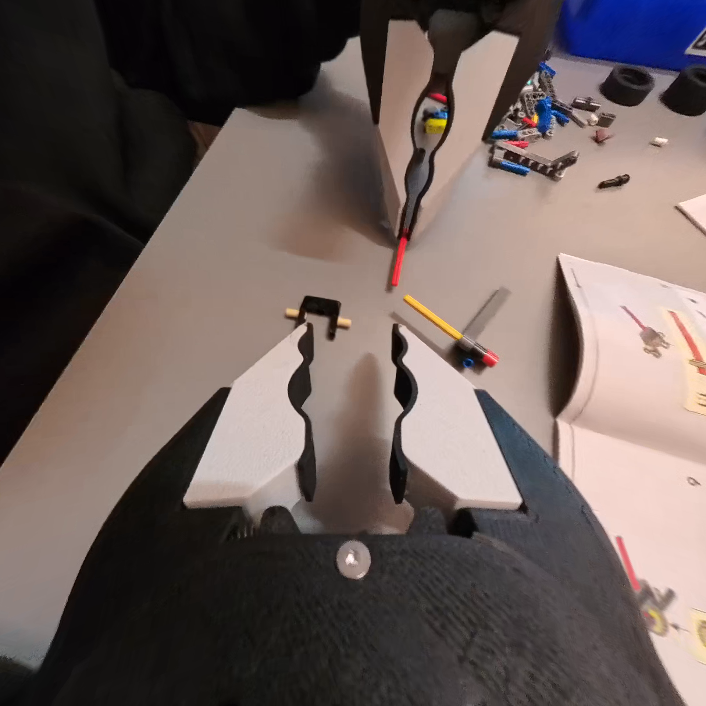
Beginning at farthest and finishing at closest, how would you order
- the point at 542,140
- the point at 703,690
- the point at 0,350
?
the point at 542,140 > the point at 0,350 > the point at 703,690

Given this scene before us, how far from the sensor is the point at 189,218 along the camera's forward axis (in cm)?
21.0

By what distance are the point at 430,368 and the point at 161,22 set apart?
1.125 ft

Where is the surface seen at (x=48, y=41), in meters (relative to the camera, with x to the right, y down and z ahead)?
(-0.173, -0.177, 0.168)

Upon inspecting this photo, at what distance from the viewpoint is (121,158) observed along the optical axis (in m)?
0.214

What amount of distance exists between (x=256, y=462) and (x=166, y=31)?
34.6 centimetres

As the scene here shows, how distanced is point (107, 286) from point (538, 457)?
0.252 metres

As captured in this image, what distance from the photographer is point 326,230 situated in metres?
0.214

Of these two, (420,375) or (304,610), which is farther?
(420,375)

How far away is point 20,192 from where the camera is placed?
0.539 ft

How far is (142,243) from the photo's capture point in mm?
212

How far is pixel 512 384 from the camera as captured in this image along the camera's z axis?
0.580 ft

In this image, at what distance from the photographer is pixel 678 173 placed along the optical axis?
10.29 inches

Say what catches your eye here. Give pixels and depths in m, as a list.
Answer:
- black U-shaped bracket [320, 310]: 0.183 m

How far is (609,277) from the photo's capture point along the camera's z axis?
205 millimetres

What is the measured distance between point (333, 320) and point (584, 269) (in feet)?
0.599

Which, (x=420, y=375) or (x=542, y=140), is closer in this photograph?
(x=420, y=375)

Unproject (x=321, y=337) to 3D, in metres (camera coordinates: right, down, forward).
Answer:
(-0.019, -0.010, 0.181)
